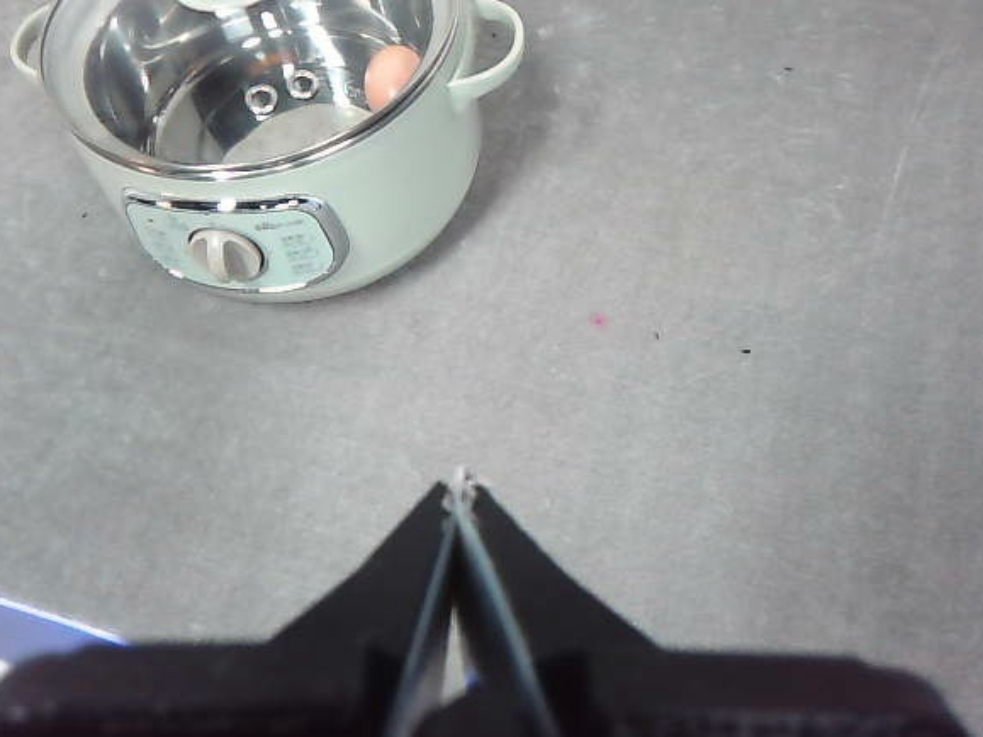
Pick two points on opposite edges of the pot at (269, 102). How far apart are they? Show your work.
Real size ≈ 22.8 cm
Opposite edges: (68, 123), (479, 123)
Size in the image = 479 − 68 = 411 px
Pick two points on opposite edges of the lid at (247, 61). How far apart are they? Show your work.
Real size ≈ 22.4 cm
Opposite edges: (41, 61), (440, 61)
Size in the image = 440 − 41 = 399 px
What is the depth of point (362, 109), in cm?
54.5
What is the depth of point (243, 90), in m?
0.529
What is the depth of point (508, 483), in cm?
43.2
